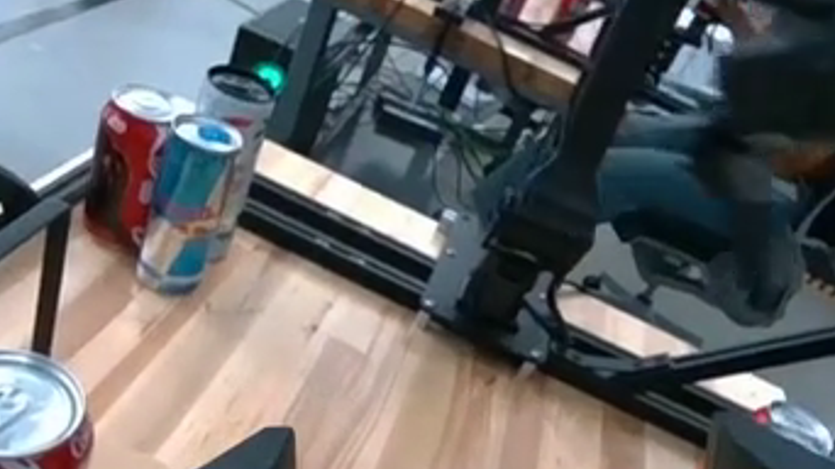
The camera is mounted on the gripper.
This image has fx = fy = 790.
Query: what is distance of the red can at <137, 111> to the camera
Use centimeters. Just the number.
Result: 59.0
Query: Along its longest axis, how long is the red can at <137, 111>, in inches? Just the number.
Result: 5.1
